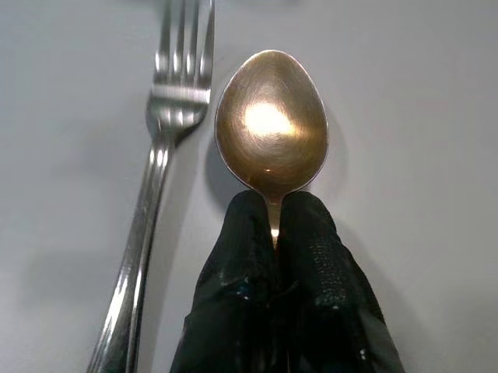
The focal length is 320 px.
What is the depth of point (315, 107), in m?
0.116
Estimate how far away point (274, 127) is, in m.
0.114
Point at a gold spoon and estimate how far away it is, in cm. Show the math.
Position in the image: (271, 124)
Opposite edges: (230, 169), (325, 111)
Apparent span = √((325 − 230)² + (169 − 111)²) = 111 px
Real span ≈ 4.2 cm
Depth = focal length × real span ÷ apparent span = 320 × 4.2 ÷ 111 = 12.1 cm
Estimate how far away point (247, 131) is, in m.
0.112
